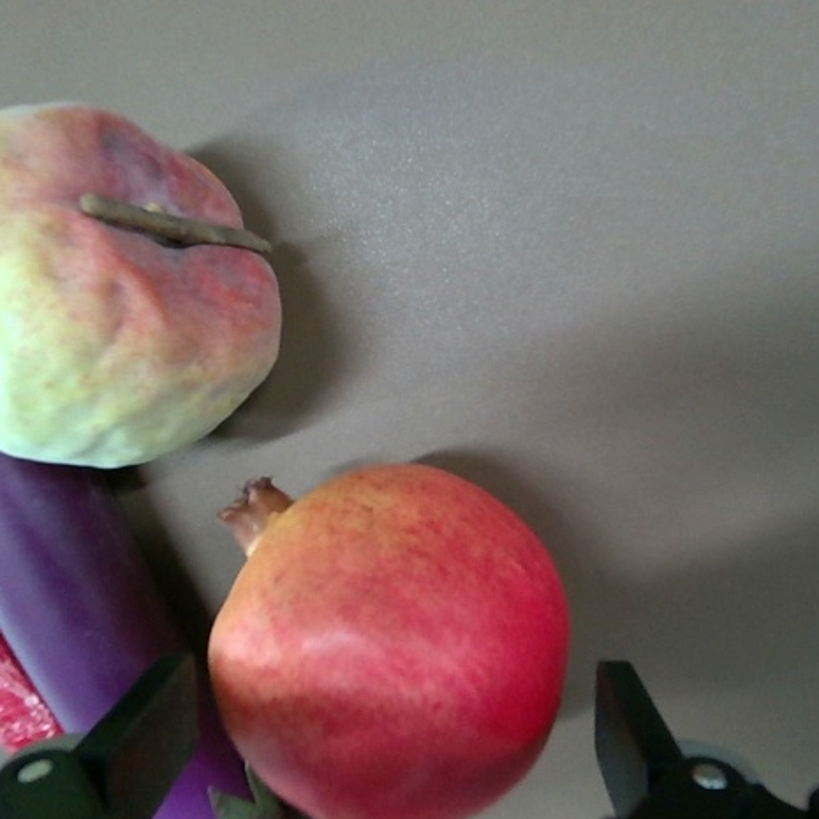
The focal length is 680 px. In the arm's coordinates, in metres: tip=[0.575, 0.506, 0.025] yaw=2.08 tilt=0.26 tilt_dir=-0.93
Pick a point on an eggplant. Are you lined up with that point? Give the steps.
Eggplant: pixel (41, 538)
Spot straight below the gripper: (401, 673)
Gap right in the image ≈ -0.092 m
Gap up in the image ≈ 0.031 m
Image right, in the arm's axes = (cos(yaw), sin(yaw)) = (cos(2.08), sin(2.08)) = (-0.487, 0.873)
Image up, in the arm's axes = (-sin(yaw), cos(yaw)) = (-0.873, -0.487)
Move = gap right × image right + gap up × image up = -0.092 × (-0.487, 0.873) + 0.031 × (-0.873, -0.487) = (0.018, -0.095) m
Target = tip + move = (0.575, 0.506) + (0.018, -0.095) = (0.593, 0.411) m
Distance to move = √(0.018² + (-0.095)²) = 0.097 m
Lined up (within 0.02 m)? 0.097 ≥ 0.02, so no
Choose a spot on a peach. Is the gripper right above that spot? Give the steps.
Peach: pixel (92, 342)
Spot straight below the gripper: (401, 673)
Gap right in the image ≈ -0.046 m
Gap up in the image ≈ 0.080 m
Image right, in the arm's axes = (cos(yaw), sin(yaw)) = (cos(2.08), sin(2.08)) = (-0.487, 0.873)
Image up, in the arm's axes = (-sin(yaw), cos(yaw)) = (-0.873, -0.487)
Move = gap right × image right + gap up × image up = -0.046 × (-0.487, 0.873) + 0.080 × (-0.873, -0.487) = (-0.047, -0.079) m
Target = tip + move = (0.575, 0.506) + (-0.047, -0.079) = (0.528, 0.427) m
Distance to move = √((-0.047)² + (-0.079)²) = 0.092 m
Lined up (within 0.02 m)? 0.092 ≥ 0.02, so no
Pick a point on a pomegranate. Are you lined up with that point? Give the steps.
Pomegranate: pixel (390, 647)
Spot straight below the gripper: (401, 673)
Gap right in the image ≈ 0.011 m
Gap up in the image ≈ 0.027 m
Image right, in the arm's axes = (cos(yaw), sin(yaw)) = (cos(2.08), sin(2.08)) = (-0.487, 0.873)
Image up, in the arm's axes = (-sin(yaw), cos(yaw)) = (-0.873, -0.487)
Move = gap right × image right + gap up × image up = 0.011 × (-0.487, 0.873) + 0.027 × (-0.873, -0.487) = (-0.029, -0.004) m
Target = tip + move = (0.575, 0.506) + (-0.029, -0.004) = (0.546, 0.502) m
Distance to move = √((-0.029)² + (-0.004)²) = 0.029 m
Lined up (within 0.02 m)? 0.029 ≥ 0.02, so no
